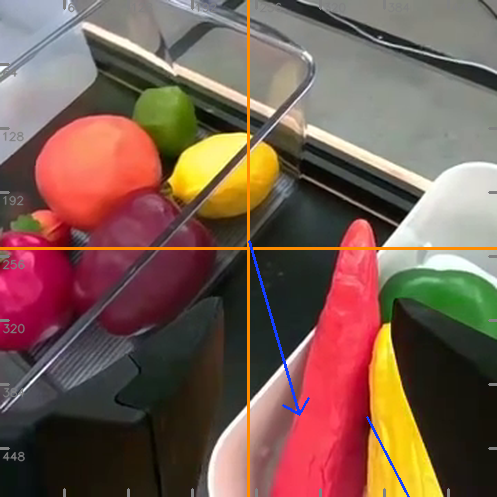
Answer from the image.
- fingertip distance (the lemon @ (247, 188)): 18.3cm
